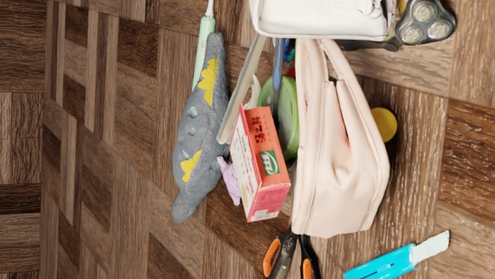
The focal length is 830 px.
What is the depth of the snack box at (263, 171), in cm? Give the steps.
Edge pixels: (243, 107), (271, 218)
Real size ≈ 14.4 cm
Size in pixels = √((271 - 243)² + (218 - 107)²) = 114 px
Distance from the camera = focal length × real size / size in pixels = 830 × 14.4 / 114 = 104.8 cm
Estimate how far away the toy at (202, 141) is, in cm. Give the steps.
Edge pixels: (216, 31), (182, 222)
Real size ≈ 32.3 cm
Size in pixels = √((216 - 182)² + (222 - 31)²) = 194 px
Distance from the camera = focal length × real size / size in pixels = 830 × 32.3 / 194 = 138.2 cm
